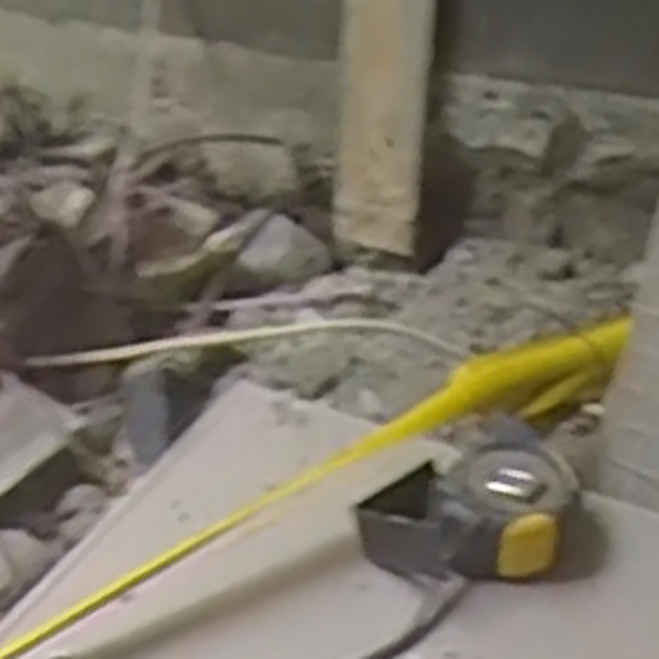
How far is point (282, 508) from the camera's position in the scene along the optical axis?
0.757 metres

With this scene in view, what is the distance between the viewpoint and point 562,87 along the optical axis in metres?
0.999

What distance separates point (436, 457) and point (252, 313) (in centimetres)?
30.3

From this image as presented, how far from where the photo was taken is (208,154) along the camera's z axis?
1173mm

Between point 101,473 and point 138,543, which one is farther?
point 101,473

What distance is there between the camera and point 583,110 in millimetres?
998

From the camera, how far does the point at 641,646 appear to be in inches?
27.08

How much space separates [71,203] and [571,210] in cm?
39.3

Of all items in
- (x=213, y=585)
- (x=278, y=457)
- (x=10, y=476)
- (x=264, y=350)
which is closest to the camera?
(x=213, y=585)

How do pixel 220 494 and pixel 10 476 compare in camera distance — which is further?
pixel 10 476

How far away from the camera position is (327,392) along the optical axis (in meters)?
0.956

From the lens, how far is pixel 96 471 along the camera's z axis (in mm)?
941

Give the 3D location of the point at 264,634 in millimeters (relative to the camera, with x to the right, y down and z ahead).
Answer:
(-33, 155, 700)

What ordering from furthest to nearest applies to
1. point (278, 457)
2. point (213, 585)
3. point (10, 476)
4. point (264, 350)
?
point (264, 350) > point (10, 476) > point (278, 457) > point (213, 585)

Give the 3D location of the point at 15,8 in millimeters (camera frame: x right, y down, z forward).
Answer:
(-266, -272, 1199)

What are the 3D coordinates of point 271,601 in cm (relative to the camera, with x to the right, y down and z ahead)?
(-3.0, 14.1, 71.3)

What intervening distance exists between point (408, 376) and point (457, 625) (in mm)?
277

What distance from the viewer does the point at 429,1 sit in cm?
98.5

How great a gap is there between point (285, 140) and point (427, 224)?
14.0cm

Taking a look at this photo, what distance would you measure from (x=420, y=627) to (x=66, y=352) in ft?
1.366

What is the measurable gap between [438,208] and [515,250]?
0.228ft

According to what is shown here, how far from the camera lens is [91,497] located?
91.7cm

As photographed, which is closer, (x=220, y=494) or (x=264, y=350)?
(x=220, y=494)
